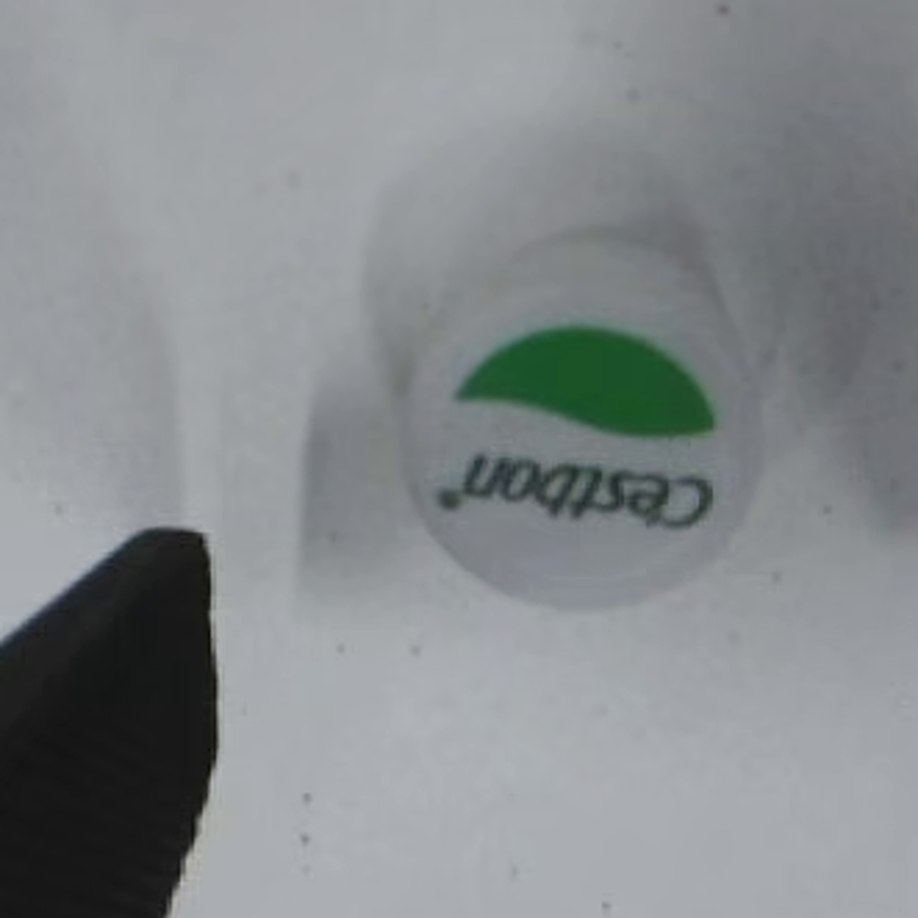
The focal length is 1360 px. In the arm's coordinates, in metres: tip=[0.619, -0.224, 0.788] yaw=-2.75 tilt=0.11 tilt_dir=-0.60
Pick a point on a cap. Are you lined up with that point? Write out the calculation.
Cap: pixel (578, 459)
Where the gripper would land: (597, 591)
Gap right in the picture ~ -0.001 m
Gap up in the picture ~ 0.019 m
Picture right, in the arm's axes = (cos(yaw), sin(yaw)) = (cos(-2.75), sin(-2.75)) = (-0.924, -0.382)
Picture up, in the arm's axes = (-sin(yaw), cos(yaw)) = (0.382, -0.924)
Move = gap right * picture right + gap up * picture up = -0.001 * (-0.924, -0.382) + 0.019 * (0.382, -0.924) = (0.008, -0.017) m
New position = tip + move = (0.619, -0.224) + (0.008, -0.017) = (0.627, -0.241) m
Length of the move = sqrt(0.008**2 + (-0.017)**2) = 0.019 m
Lined up (within 0.02 m)? 0.019 < 0.02, so yes
